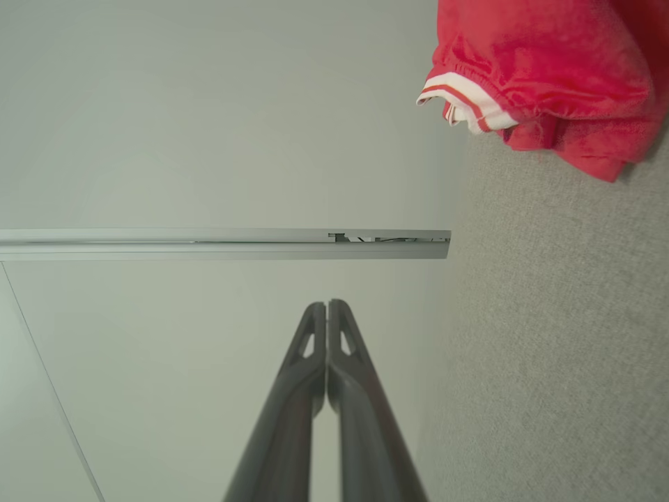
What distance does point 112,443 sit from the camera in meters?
0.950

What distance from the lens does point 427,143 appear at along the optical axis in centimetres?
68.5

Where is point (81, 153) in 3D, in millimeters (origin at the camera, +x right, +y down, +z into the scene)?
(-516, -200, 683)

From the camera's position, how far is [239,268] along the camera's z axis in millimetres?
772

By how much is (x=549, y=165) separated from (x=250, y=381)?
849 millimetres

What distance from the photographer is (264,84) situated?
64.5 centimetres

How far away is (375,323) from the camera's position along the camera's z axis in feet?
2.703

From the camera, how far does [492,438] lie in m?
0.263

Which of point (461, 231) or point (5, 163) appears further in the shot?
point (5, 163)

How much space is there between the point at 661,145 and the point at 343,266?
647mm

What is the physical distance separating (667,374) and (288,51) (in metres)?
0.673

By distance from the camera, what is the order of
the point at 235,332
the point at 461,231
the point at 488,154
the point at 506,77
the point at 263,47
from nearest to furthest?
the point at 506,77 < the point at 488,154 < the point at 461,231 < the point at 263,47 < the point at 235,332

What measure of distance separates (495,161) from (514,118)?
14.1 cm

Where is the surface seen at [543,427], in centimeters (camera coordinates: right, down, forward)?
(12.8, 10.8, 20.4)

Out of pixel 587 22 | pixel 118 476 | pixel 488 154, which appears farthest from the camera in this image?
pixel 118 476

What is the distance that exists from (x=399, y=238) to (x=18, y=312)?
95.1 cm

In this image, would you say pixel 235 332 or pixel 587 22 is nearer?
pixel 587 22

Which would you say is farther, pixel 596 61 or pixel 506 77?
pixel 506 77

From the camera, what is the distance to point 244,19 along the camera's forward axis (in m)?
0.609

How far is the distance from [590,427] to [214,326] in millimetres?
787

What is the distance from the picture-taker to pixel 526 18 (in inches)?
5.99

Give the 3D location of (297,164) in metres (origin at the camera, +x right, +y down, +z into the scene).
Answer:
(-0.077, -0.173, 0.695)

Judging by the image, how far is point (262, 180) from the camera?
2.318 feet
